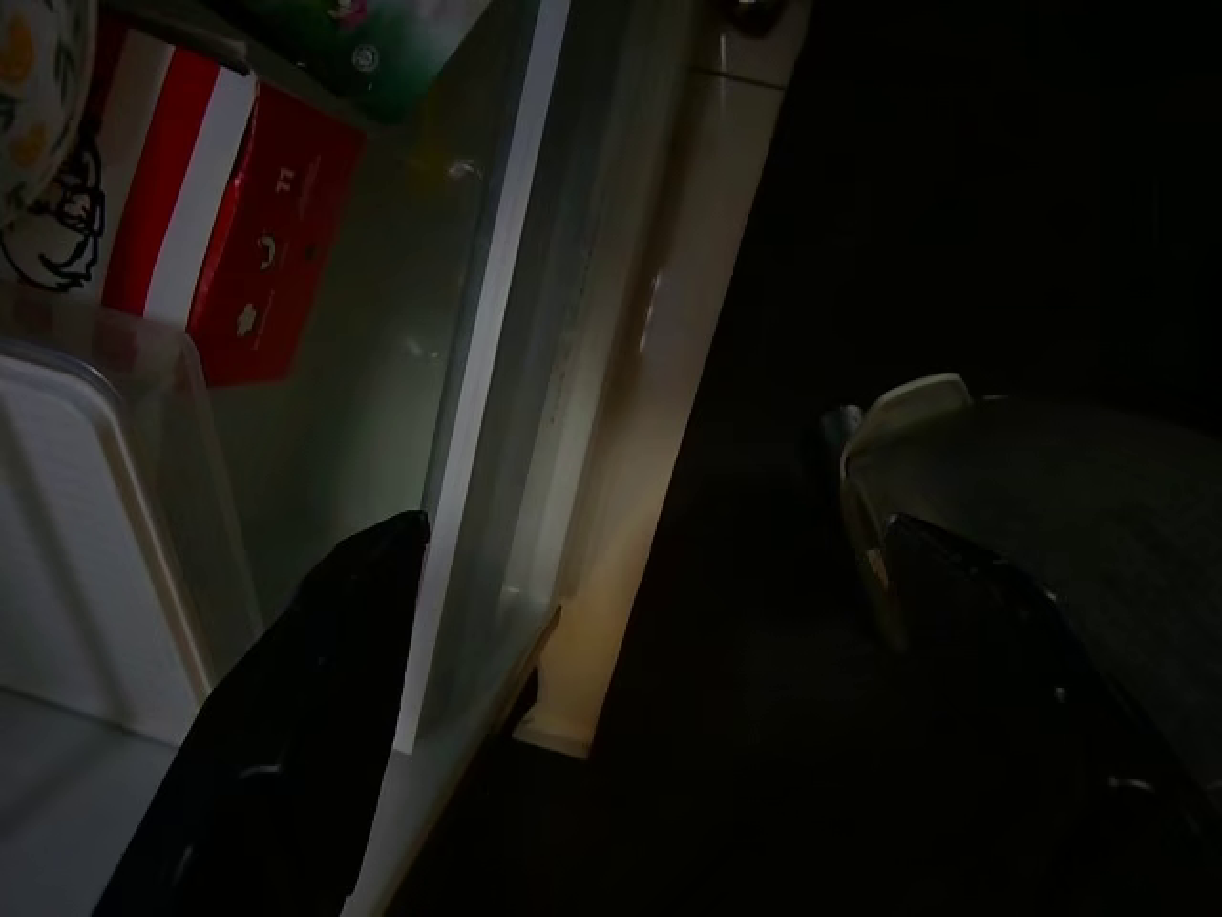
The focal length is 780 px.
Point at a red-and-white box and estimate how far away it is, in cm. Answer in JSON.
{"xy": [188, 214], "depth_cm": 23.5}
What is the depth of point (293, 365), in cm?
30.1
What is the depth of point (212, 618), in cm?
27.3
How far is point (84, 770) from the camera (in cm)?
27.8
